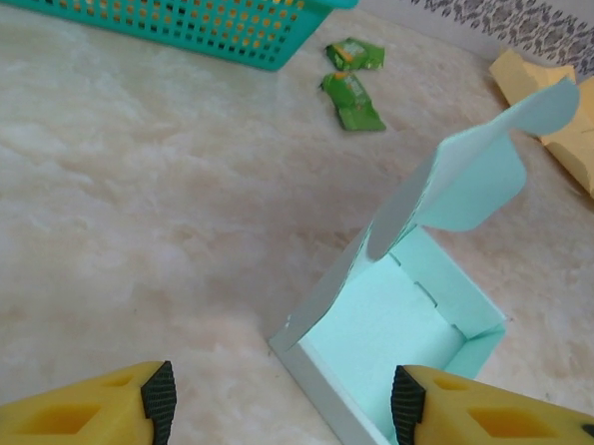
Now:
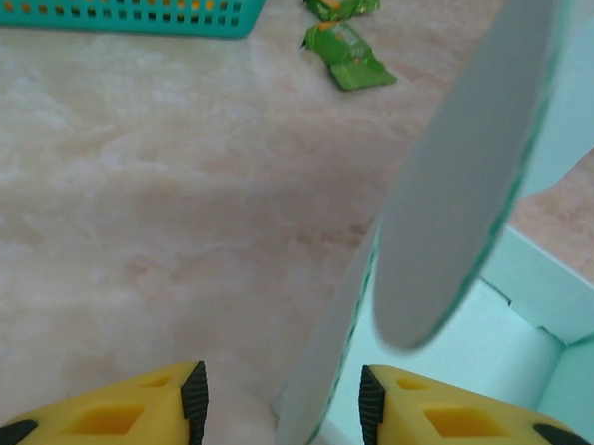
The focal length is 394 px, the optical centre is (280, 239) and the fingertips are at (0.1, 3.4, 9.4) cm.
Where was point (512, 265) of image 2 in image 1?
[441, 279]
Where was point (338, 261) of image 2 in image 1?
[324, 255]
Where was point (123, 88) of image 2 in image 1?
[180, 95]
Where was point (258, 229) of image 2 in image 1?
[270, 222]
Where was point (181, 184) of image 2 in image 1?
[219, 178]
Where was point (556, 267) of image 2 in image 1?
[468, 283]
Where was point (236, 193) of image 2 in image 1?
[257, 192]
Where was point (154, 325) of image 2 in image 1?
[194, 275]
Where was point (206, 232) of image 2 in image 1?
[234, 217]
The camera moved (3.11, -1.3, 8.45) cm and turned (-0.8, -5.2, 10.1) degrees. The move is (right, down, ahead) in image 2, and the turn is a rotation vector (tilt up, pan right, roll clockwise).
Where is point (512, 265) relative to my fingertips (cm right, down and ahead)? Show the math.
Match in image 1: (441, 279)
Lens distortion: small
With the camera's turn undone = (441, 279) rotated by (0.8, 5.2, -10.1) degrees = (488, 242)
Shift in x = 488 - 512 = -24 px
Pixels from centre = 488 - 280 = 208 px
Depth = (focal length * move right - pixels from centre * move ahead) / shift = (394 * 3.11 - 208 * 8.45) / (-24) = (1225.34 - 1757.6) / (-24) = -532.26 / (-24) = 22.2 cm
Right of the camera = (x - centre x) * depth / focal length = (512 - 280) * 22.2 / 394 = 13.1 cm
Down from the camera = (y - centre y) * depth / focal length = (265 - 239) * 22.2 / 394 = 1.5 cm
From the fingertips = (right, down, depth) - fingertips = (13.1, 1.5, 22.2) - (0.1, 3.4, 9.4) = (13.0, -1.9, 12.8) cm
Is that point where the fingertips would close? no
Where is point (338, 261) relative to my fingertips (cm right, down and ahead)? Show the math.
Match in image 1: (324, 255)
Lens distortion: small
With the camera's turn undone = (324, 255) rotated by (0.8, 5.2, -10.1) degrees = (362, 238)
Shift in x = 362 - 338 = 24 px
Pixels from centre = 362 - 280 = 82 px
Depth = (focal length * move right - pixels from centre * move ahead) / shift = (394 * 3.11 - 82 * 8.45) / 24 = (1225.34 - 692.9) / 24 = 532.44 / 24 = 22.2 cm
Right of the camera = (x - centre x) * depth / focal length = (338 - 280) * 22.2 / 394 = 3.3 cm
Down from the camera = (y - centre y) * depth / focal length = (261 - 239) * 22.2 / 394 = 1.2 cm
From the fingertips = (right, down, depth) - fingertips = (3.3, 1.2, 22.2) - (0.1, 3.4, 9.4) = (3.2, -2.2, 12.8) cm
Is that point where the fingertips would close? no
